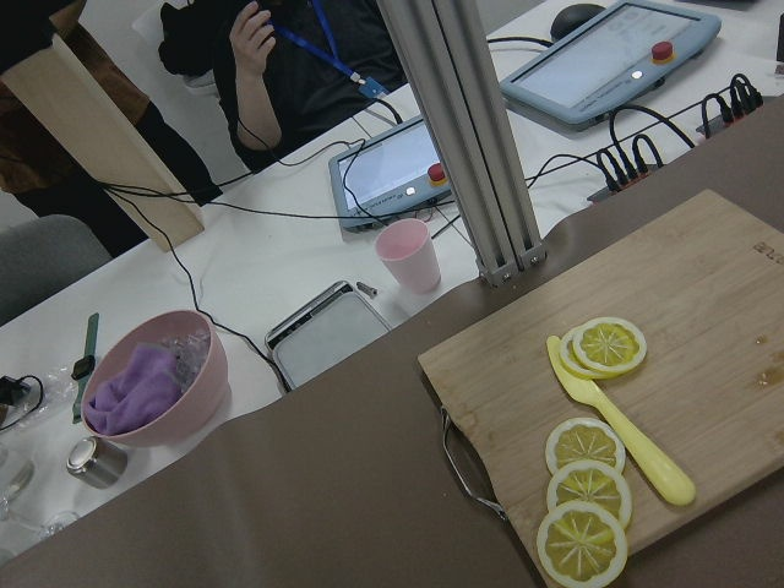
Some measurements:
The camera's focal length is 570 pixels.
<question>I'd like the real length of the cup @ (404, 244), please. Use cm. Leave out the unit.</question>
<answer>9.9</answer>
<question>need width of the cup @ (404, 244)
Use cm. Leave out the unit.</question>
<answer>6.7</answer>
